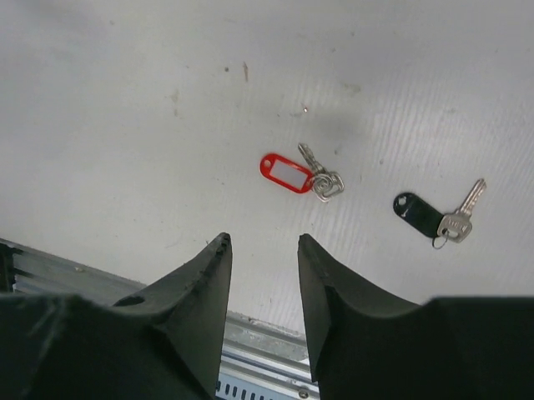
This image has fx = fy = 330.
Turn the photo upside down with a half-turn. Is the red tag at (277, 168) then to the left or right of the black-tagged key at (410, 207)?
Options: left | right
-> right
Which vertical rule-of-thirds line is the black-tagged key at (410, 207) farther from: right or left?
Options: right | left
-> left
